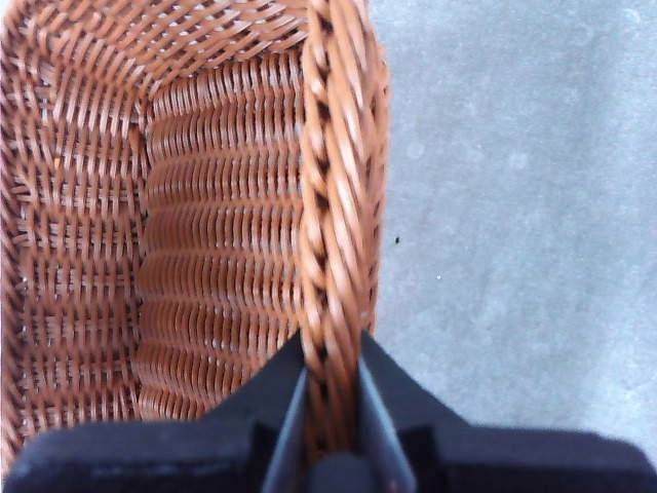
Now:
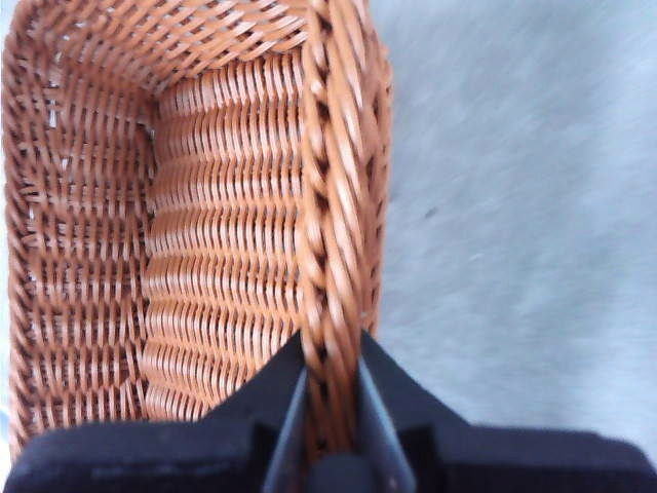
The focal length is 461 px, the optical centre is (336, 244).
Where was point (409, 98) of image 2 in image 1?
hidden
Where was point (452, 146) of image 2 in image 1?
[411, 179]
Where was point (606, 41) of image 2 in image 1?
[536, 78]
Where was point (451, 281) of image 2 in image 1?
[420, 300]
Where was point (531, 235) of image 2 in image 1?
[486, 253]
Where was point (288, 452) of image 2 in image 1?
on the gripper
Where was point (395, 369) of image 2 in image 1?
on the gripper
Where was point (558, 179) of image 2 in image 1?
[506, 201]
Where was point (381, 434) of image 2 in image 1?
on the gripper
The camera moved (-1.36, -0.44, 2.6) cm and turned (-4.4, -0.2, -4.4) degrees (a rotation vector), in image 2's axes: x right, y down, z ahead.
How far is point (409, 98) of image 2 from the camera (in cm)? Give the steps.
In image 1: hidden, so can't triangulate
Depth by eye ~ 27.8 cm
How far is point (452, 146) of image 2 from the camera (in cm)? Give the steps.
In image 1: (411, 179)
Lens distortion: small
With the camera's turn undone = (411, 179) rotated by (4.4, 0.2, 4.4) degrees = (420, 149)
Disparity in x = 420 - 452 = -32 px
Pixels from centre = 420 - 336 = 84 px
Depth = (focal length * move right - pixels from centre * move ahead) / disparity = (461 * (-1.36) - 84 * 2.6) / (-32) = (-626.96 - 218.4) / (-32) = -845.36 / (-32) = 26.4 cm
